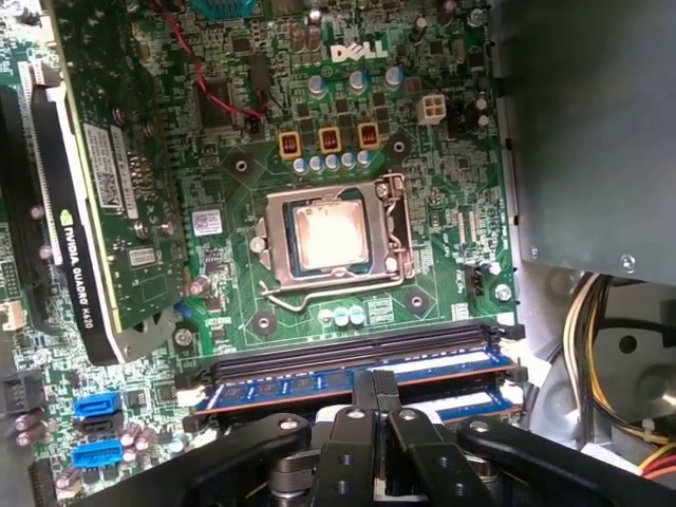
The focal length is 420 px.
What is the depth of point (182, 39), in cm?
18.9
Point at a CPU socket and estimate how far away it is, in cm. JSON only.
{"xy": [324, 238], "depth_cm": 19.5}
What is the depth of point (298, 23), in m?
0.192
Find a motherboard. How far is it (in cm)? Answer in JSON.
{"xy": [268, 179], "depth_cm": 19.6}
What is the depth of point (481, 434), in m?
0.104
